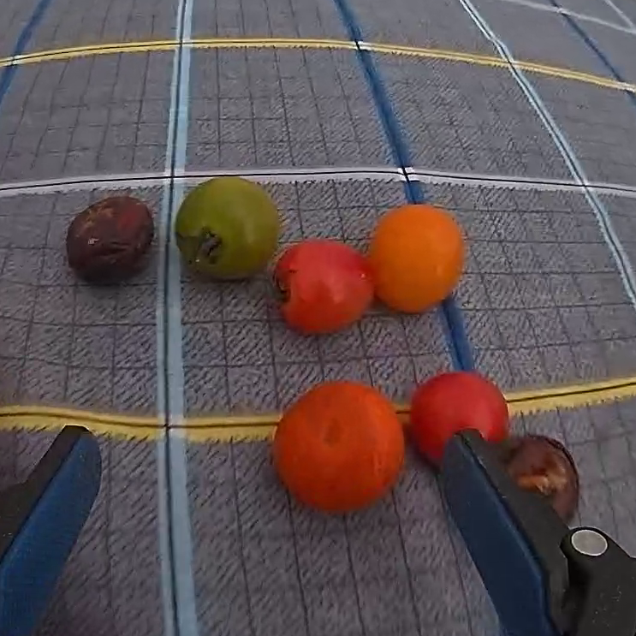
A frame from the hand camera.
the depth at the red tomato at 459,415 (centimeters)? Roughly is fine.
15 cm.
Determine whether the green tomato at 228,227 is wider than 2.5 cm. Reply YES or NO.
YES.
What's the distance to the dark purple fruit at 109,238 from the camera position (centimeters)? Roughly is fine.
17 cm.
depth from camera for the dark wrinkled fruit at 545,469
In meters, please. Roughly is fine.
0.14 m.
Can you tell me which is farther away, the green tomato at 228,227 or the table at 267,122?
The table.
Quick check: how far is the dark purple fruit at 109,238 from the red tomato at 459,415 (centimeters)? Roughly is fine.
13 cm.
